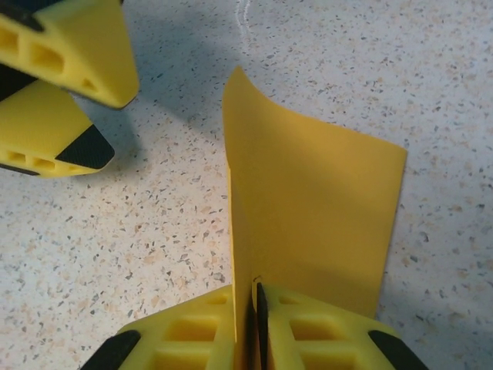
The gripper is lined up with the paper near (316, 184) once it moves 3.0 centimeters right and 1.2 centimeters up.
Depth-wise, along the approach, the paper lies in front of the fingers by 5.8 centimeters.
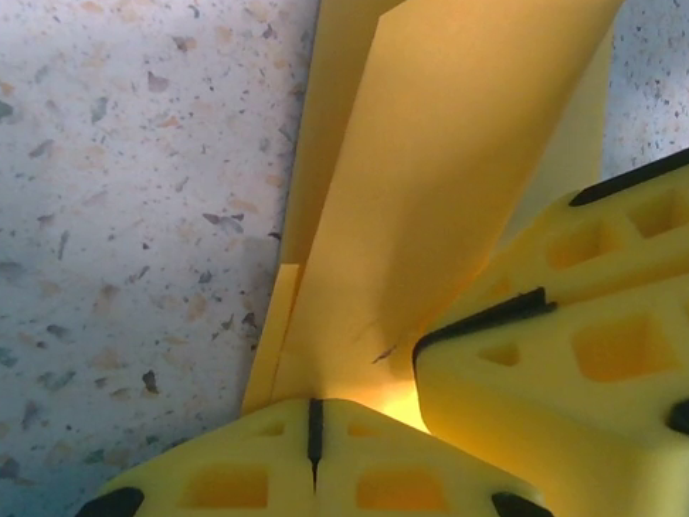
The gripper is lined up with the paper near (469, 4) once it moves 2.1 centimeters right and 6.6 centimeters up.
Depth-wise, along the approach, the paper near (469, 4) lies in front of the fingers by 1.4 centimeters.
